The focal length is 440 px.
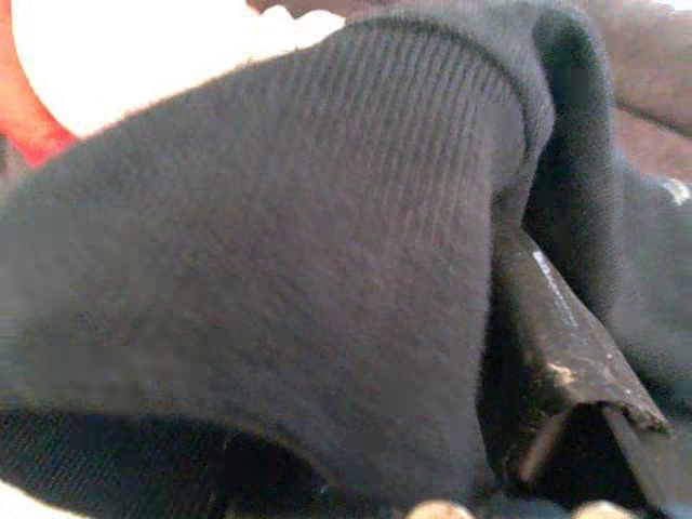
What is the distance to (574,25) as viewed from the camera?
0.08 meters

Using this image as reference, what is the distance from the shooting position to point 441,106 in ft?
0.19

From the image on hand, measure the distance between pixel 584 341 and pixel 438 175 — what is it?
0.03m

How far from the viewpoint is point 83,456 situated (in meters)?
0.06

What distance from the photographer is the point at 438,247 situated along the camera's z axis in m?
0.05

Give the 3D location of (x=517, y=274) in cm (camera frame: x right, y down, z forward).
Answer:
(2.5, 0.3, 6.5)

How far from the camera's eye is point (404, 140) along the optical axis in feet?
0.18

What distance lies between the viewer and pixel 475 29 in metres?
0.06

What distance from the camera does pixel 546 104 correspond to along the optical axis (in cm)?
6.7

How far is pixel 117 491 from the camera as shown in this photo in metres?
0.06

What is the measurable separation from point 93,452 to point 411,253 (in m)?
0.05

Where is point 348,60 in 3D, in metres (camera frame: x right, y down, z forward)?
(0.000, -0.024, 0.054)

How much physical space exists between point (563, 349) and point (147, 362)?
2.06 inches

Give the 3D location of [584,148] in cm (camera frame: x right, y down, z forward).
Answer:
(4.5, -2.0, 8.4)

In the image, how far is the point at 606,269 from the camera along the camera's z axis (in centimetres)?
8.9

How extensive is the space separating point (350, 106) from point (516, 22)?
30 millimetres

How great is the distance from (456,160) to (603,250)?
50 millimetres

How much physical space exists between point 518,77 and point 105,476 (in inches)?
3.17
